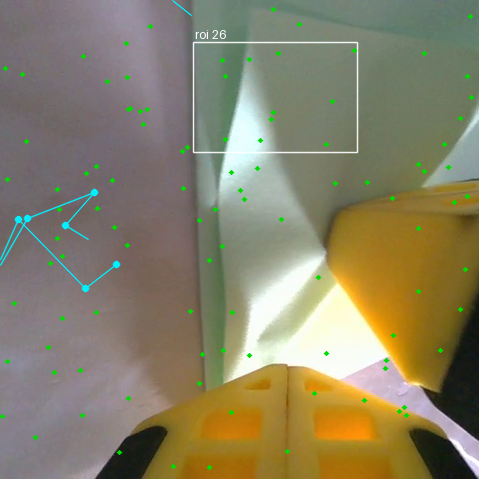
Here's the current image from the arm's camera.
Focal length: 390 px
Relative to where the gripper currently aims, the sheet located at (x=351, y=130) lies 1 in right and 2 in up.
